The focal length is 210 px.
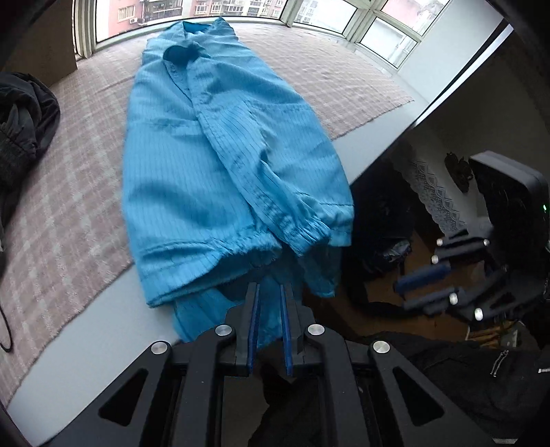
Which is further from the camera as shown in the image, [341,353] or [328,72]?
[328,72]

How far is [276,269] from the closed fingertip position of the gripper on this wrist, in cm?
5.3

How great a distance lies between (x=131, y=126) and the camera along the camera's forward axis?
171 millimetres

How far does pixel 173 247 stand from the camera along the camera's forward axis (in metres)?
0.14

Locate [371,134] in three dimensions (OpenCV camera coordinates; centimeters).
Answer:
(18.4, -18.3, 33.4)

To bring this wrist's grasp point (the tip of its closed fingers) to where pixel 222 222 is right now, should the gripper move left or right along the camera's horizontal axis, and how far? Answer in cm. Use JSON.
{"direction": "left", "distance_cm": 4.1}

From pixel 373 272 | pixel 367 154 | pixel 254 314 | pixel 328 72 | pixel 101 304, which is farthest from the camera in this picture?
pixel 373 272

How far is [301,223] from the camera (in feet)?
0.57

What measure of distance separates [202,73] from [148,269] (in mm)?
265

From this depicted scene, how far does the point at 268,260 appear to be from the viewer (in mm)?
170

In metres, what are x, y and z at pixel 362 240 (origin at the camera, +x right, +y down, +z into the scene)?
(0.307, 0.028, 0.680)

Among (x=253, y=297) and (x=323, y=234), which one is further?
(x=323, y=234)

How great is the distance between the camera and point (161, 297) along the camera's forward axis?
0.13 metres

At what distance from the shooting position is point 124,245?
151 mm

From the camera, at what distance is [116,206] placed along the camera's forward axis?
0.523 feet

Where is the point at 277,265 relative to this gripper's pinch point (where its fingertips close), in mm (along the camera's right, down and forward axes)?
(4, -6, 53)

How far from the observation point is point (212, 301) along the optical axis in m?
0.15

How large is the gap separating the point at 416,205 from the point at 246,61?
2.812 ft

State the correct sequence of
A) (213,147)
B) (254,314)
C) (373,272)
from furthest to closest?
(373,272) → (213,147) → (254,314)

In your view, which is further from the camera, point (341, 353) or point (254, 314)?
point (254, 314)

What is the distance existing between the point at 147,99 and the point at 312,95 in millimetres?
285

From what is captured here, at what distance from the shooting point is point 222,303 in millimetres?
148

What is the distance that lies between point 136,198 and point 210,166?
0.07 metres

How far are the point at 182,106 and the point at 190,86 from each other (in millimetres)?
47

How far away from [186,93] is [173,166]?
0.437ft

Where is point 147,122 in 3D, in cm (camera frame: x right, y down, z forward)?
(-13.8, -12.1, 17.9)

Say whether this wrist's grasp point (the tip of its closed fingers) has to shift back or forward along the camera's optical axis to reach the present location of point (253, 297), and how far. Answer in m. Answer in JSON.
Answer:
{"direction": "back", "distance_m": 0.032}
